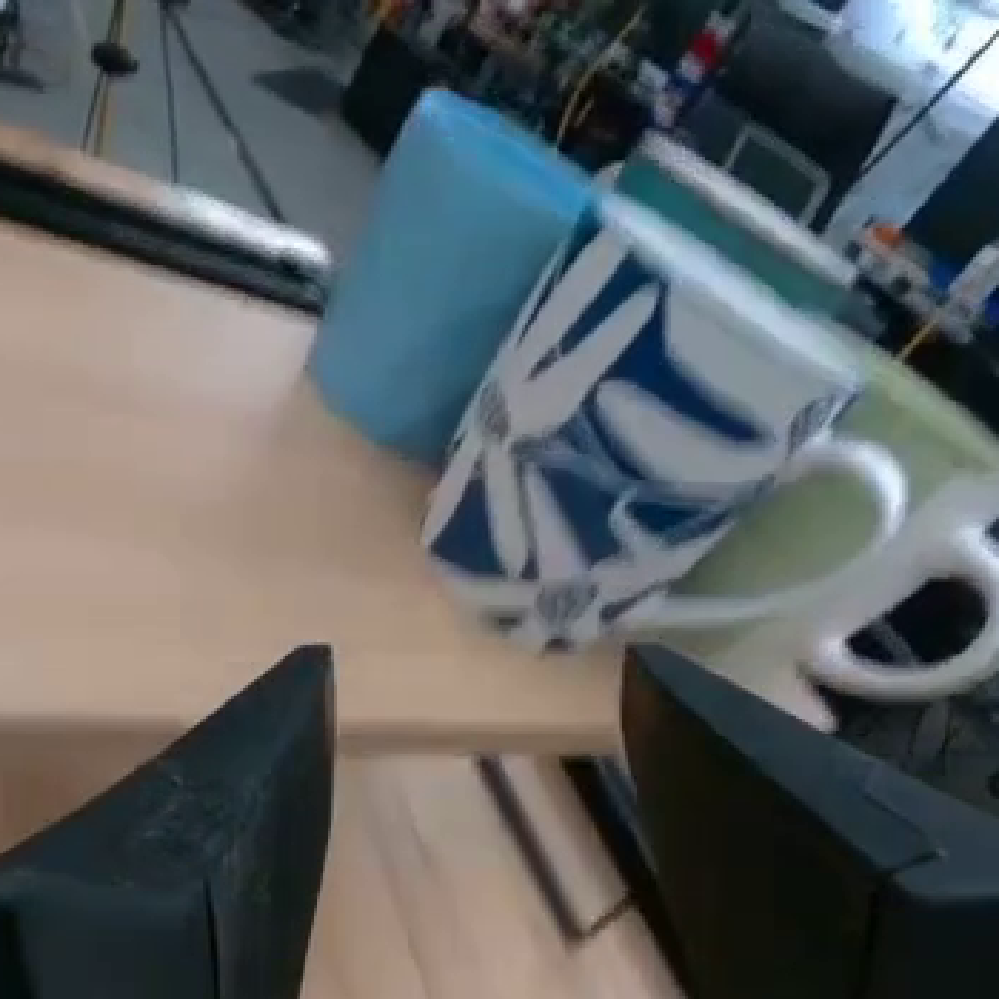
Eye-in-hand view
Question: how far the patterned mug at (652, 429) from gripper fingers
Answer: roughly 0.125 metres

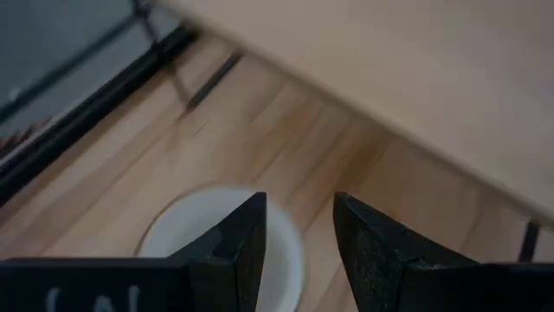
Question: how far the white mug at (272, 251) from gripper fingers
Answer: roughly 0.163 metres

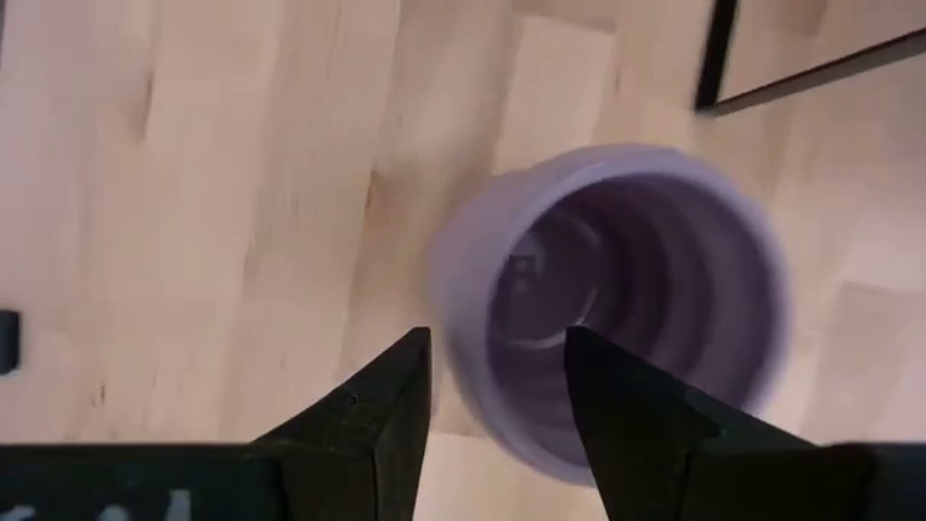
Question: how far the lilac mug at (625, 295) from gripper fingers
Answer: roughly 0.087 metres

